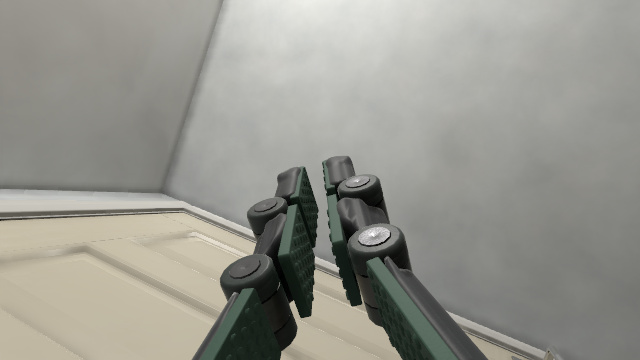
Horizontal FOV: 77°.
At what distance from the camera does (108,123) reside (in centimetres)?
144.9

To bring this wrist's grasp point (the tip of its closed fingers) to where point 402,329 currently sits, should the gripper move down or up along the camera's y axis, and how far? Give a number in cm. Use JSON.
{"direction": "down", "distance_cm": 2.2}

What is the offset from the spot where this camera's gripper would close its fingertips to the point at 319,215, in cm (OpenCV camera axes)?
(-0.2, 13.4, 145.8)

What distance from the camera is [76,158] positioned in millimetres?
1374

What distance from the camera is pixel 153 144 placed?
1697 millimetres

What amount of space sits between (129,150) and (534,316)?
5.323ft

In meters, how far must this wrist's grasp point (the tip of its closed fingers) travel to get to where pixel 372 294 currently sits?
0.07

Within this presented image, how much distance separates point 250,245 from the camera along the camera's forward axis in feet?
3.46

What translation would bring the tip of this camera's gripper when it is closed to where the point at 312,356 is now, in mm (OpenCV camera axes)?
(-11, 246, 410)

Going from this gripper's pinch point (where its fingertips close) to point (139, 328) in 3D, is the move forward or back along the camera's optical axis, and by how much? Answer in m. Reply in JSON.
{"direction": "forward", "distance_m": 0.335}

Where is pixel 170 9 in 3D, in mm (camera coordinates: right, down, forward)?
(-577, -658, 1543)

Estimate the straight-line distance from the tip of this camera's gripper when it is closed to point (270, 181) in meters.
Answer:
1.54

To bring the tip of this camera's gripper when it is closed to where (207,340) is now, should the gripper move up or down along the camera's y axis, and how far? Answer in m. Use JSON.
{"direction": "down", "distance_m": 0.027}

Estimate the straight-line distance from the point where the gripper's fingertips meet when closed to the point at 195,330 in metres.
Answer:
0.46

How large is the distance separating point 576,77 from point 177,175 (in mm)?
1641

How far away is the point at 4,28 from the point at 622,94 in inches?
73.69

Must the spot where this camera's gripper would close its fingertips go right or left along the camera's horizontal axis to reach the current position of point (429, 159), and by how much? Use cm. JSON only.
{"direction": "right", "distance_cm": 41.5}

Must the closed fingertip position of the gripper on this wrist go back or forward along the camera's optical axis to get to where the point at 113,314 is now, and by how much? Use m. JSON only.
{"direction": "forward", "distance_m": 0.347}

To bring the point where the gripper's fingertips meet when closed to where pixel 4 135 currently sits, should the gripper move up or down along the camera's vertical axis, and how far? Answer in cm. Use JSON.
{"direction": "up", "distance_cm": 13.6}

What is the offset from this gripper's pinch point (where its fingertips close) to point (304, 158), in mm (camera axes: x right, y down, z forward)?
(-65, -99, 1490)
